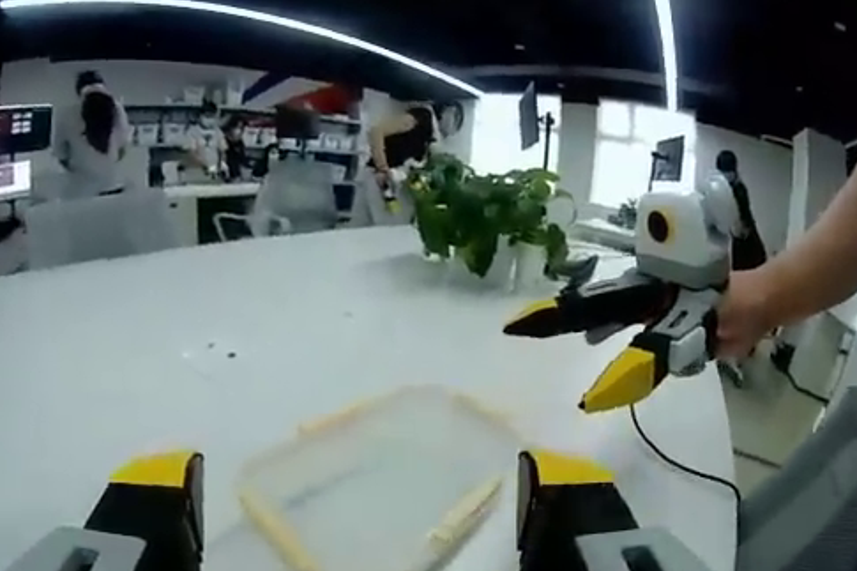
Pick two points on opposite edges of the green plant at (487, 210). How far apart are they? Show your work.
Actual span ≈ 20.3 cm
Edges: (486, 271), (489, 176)
Span in the image = √((489 - 486)² + (271 - 176)²) = 95 px
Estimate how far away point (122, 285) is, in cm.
62.8
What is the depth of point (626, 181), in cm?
432.1
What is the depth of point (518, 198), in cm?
72.1
